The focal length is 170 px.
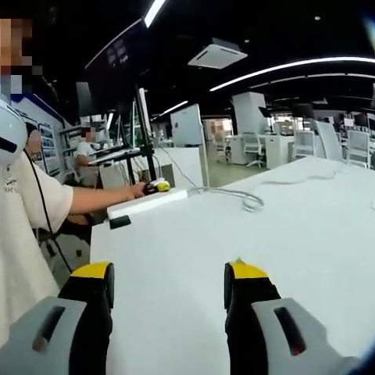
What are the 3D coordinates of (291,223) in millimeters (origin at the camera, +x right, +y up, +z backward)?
(198, -66, -262)

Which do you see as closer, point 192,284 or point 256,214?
point 192,284

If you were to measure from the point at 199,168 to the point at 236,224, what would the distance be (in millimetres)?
1811

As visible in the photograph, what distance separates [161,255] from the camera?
0.771ft

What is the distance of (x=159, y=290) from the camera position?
0.170 meters

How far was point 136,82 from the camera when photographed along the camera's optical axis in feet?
2.259

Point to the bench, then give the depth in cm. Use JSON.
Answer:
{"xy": [294, 235], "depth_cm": 23.0}

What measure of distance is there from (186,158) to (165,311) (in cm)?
188.8

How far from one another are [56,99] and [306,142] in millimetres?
5714

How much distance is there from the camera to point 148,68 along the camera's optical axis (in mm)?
641

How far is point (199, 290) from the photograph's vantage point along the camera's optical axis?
0.167 metres

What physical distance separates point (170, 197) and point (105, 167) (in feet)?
4.593

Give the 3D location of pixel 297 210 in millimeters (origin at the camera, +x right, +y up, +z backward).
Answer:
(244, -48, -299)

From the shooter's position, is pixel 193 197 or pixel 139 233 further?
pixel 193 197

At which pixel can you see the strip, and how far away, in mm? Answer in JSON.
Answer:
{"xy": [146, 203], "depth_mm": 417}

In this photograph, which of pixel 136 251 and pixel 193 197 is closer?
pixel 136 251

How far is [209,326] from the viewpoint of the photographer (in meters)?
0.117

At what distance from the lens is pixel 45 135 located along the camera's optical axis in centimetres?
246.7

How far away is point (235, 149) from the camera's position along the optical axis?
13.700 ft
